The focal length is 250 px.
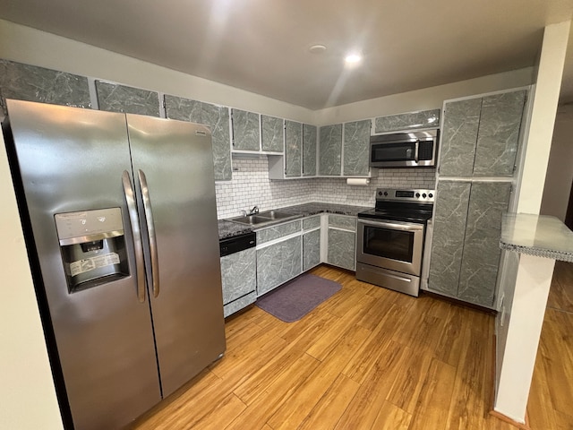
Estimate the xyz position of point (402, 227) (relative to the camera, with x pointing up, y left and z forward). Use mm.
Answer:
(-147, -1412, 2996)

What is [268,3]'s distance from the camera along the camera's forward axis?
1.50 meters

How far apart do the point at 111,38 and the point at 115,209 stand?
4.98 ft

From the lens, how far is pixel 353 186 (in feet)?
13.2

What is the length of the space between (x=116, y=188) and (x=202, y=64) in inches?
67.1

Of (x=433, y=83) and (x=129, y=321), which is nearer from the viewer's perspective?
(x=129, y=321)

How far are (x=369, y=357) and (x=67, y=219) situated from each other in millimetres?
2308

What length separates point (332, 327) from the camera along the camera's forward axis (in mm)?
2482

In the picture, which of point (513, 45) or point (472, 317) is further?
point (472, 317)

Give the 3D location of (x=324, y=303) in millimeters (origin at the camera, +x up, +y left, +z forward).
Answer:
(-1046, -451, 2920)

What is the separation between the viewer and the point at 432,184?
3.25m

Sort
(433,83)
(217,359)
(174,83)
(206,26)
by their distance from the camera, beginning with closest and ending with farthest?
1. (206,26)
2. (217,359)
3. (174,83)
4. (433,83)

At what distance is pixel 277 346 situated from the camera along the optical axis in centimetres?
224

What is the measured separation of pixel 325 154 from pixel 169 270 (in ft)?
9.83

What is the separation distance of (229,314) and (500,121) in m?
3.26

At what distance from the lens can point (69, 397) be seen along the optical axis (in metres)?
1.27

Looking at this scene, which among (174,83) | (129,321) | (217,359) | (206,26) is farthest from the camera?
(174,83)

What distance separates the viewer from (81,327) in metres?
1.28

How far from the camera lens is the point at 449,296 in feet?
9.40

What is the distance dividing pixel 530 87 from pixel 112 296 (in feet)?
11.8

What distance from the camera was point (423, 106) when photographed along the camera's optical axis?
10.7 feet

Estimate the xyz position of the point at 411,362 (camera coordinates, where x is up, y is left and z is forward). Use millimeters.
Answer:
(-1213, -1029, 2027)

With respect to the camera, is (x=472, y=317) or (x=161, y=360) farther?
(x=472, y=317)
